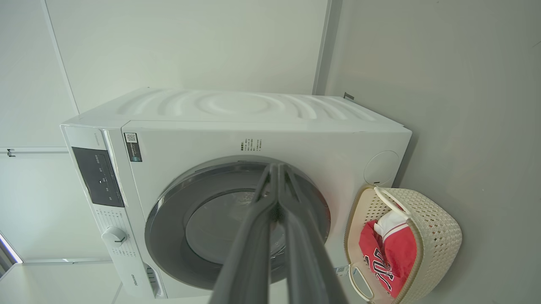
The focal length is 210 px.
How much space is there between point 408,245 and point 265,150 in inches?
14.04

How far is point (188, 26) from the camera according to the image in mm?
761

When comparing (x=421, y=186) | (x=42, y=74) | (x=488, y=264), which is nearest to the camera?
(x=488, y=264)

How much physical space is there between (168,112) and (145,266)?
0.399 metres

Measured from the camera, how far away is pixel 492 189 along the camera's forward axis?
1.143ft

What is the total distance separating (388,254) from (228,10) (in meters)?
0.903

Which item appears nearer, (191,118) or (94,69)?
(191,118)

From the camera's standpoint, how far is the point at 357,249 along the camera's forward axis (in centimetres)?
56.0

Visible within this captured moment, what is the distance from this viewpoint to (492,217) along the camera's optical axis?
0.344 meters

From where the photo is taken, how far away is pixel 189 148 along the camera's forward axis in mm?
399

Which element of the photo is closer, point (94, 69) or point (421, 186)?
point (421, 186)

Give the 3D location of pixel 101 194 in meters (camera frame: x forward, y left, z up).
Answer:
(0.418, 0.342, -0.089)

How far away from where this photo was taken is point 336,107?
1.745 feet

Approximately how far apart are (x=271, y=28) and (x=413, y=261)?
0.854 metres

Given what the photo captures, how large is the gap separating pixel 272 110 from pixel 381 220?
0.391 meters

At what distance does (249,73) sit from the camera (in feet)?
2.899

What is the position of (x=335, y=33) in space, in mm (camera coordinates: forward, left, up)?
(854, -280, 495)

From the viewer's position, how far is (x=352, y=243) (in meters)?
0.562

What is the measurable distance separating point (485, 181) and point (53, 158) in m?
1.438

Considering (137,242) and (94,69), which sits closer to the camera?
(137,242)

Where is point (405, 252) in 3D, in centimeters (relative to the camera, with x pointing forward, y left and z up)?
(41.6, -28.1, -20.8)

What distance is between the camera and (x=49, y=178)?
2.990ft

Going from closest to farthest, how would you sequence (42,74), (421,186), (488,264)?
(488,264), (421,186), (42,74)
